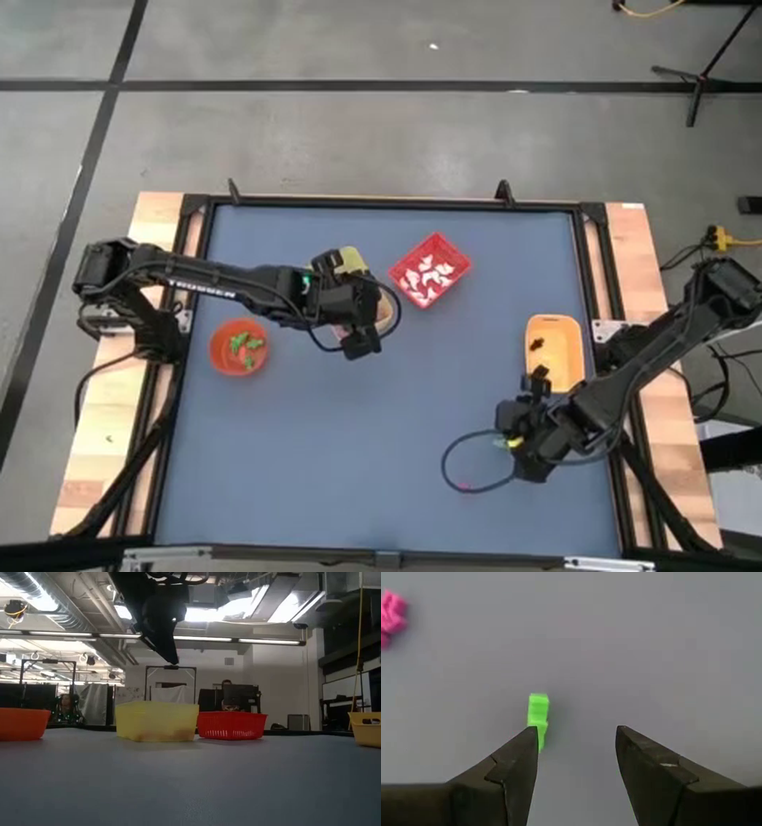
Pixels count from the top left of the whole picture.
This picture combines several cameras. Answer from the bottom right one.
How much reach is still needed along the approach axis to get level with the pink trinket at <383, 618>?
Answer:
~0.046 m
The pink trinket at <383, 618>, left of the hand or right of it?
Answer:
Left
How far do I shift left or right to line up with the green trinket at <537, 709>?
Answer:
0.022 m to the left
What is the forward (approach-axis) distance from the jaw tips to the green trinket at <537, 709>?
Answer:
~0.026 m
